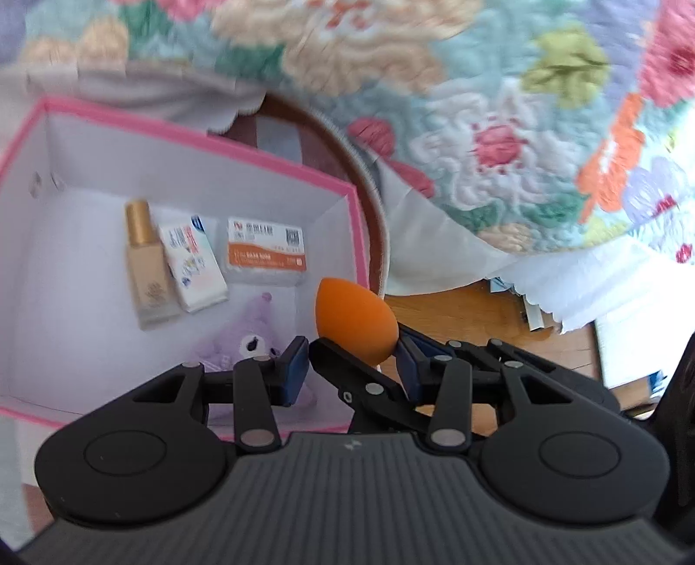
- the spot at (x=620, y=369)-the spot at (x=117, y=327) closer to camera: spot at (x=117, y=327)
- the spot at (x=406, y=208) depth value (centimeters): 31
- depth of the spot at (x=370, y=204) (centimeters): 31
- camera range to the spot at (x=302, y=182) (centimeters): 27
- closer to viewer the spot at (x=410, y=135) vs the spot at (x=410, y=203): spot at (x=410, y=135)
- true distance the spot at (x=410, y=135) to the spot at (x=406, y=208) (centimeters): 9
